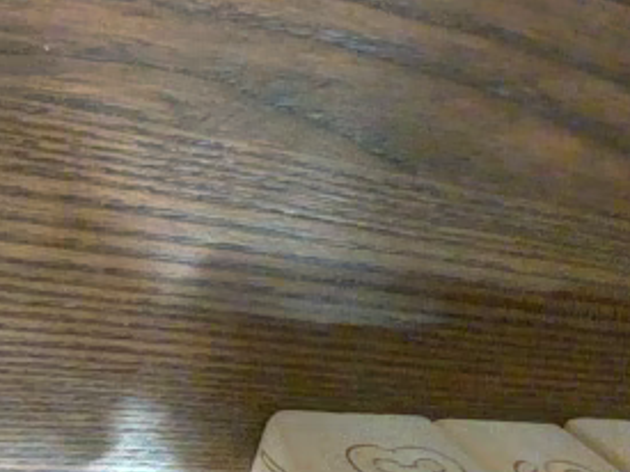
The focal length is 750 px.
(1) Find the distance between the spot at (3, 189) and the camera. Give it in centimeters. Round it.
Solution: Estimated at 8 cm.
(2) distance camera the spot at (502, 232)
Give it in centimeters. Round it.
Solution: That's 12 cm.
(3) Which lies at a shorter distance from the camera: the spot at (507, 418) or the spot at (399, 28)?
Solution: Looks like the spot at (399, 28).
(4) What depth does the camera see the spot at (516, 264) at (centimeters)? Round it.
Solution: Approximately 12 cm.
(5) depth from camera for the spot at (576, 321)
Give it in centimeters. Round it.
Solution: Looks like 13 cm.
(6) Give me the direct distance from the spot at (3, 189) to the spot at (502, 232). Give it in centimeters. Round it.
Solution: Looks like 7 cm.
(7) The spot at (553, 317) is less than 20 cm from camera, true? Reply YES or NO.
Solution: YES
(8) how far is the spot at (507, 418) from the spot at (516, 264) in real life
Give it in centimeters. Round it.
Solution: About 3 cm.
